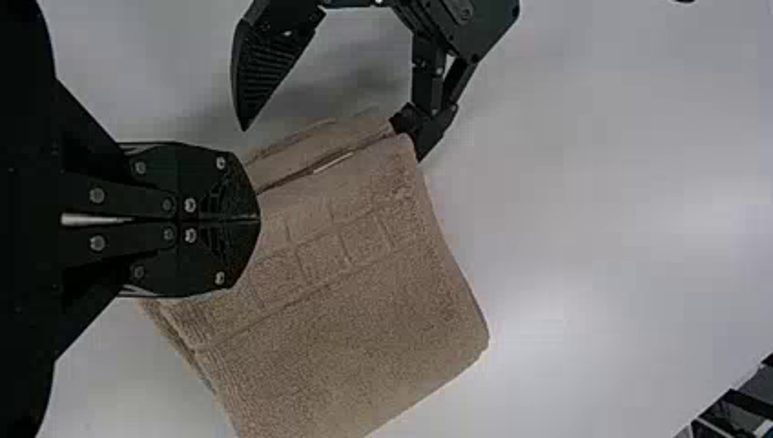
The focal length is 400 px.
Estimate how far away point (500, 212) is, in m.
0.343
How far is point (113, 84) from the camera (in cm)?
22.5
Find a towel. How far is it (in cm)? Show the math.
Location: (345, 327)
Opposite edges: (193, 366), (433, 216)
Size in pixels = sqrt((433 - 193)^2 + (366 - 216)^2) = 283 px
Actual size: about 17.2 cm
Distance from the camera = focal length * actual size / size in pixels = 400 * 17.2 / 283 = 24.3 cm
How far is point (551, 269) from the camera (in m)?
0.372
